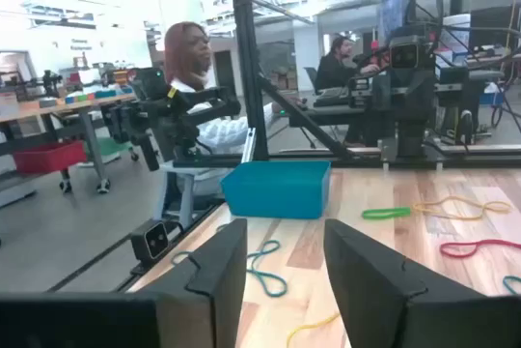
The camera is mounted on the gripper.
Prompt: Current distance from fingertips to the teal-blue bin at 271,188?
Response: Looks like 416 mm.

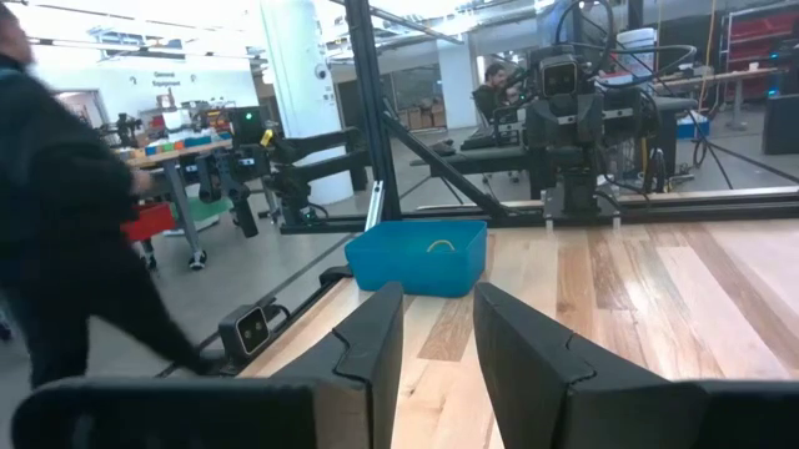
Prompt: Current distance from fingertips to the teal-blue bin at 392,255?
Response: Looks like 425 mm.

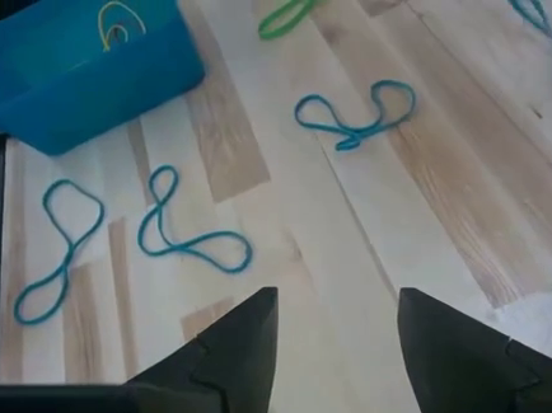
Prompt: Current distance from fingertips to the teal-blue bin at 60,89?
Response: Looks like 321 mm.

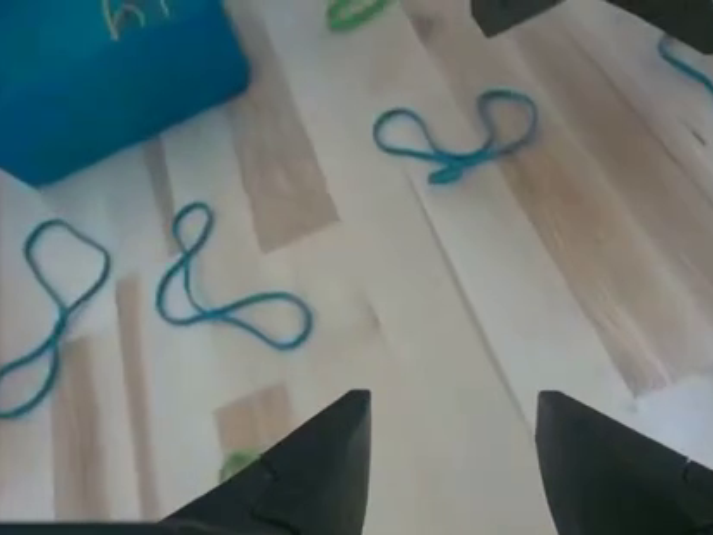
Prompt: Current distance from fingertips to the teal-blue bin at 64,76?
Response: Looks like 322 mm.

